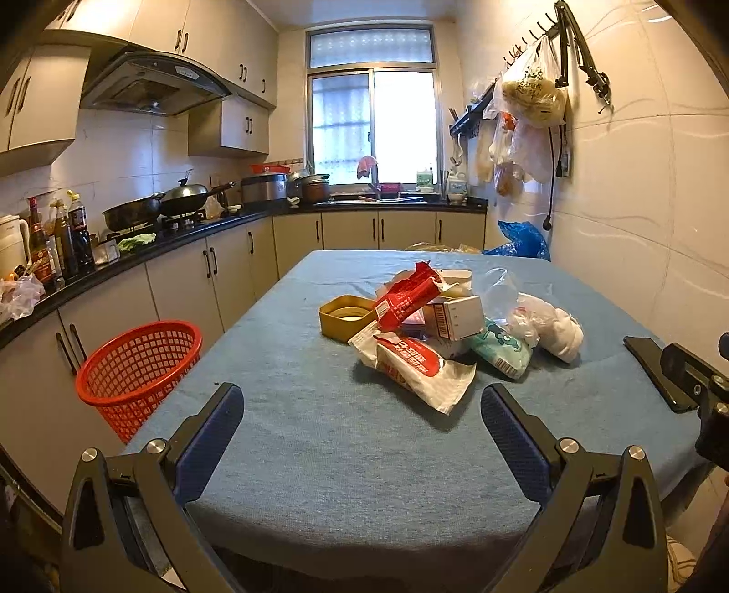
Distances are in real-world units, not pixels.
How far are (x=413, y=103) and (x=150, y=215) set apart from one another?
2169mm

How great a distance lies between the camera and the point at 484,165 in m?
1.38

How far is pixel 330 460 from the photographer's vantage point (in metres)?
0.18

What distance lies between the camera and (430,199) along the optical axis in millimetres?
1977

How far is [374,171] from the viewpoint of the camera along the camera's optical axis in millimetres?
1996

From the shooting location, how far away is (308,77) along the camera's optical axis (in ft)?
6.20

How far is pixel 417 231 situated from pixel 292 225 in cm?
83.3

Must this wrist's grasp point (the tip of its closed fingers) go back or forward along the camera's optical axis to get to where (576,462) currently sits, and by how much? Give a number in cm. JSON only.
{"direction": "back", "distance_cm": 7.9}

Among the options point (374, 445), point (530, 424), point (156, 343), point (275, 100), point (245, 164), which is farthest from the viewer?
point (245, 164)

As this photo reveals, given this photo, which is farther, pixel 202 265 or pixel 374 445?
pixel 202 265

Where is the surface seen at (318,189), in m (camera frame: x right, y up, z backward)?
(-0.344, 0.884, -2.028)

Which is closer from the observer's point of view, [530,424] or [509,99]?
[530,424]

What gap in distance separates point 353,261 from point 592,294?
57.4cm

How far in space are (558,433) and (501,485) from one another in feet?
0.26

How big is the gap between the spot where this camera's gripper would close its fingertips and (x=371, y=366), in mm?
132

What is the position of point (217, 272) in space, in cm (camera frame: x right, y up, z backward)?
(-70.4, 15.2, -122.7)

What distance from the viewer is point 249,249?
153.6 centimetres

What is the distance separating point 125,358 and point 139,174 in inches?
55.56

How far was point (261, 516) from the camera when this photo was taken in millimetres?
129

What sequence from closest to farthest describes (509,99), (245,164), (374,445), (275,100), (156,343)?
(374,445) < (156,343) < (509,99) < (275,100) < (245,164)

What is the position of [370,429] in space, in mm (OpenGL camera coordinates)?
(6, -99, -206)

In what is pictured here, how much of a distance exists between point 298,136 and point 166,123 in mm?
1174

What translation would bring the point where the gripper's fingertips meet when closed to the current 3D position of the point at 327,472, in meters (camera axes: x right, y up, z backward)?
(-0.024, -0.082, -0.036)

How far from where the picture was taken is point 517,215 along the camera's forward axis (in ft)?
3.83

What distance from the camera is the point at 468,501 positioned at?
13.7 cm

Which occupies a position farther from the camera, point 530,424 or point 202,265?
point 202,265

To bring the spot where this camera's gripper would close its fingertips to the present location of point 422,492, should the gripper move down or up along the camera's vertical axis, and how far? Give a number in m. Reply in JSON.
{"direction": "down", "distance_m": 0.087}
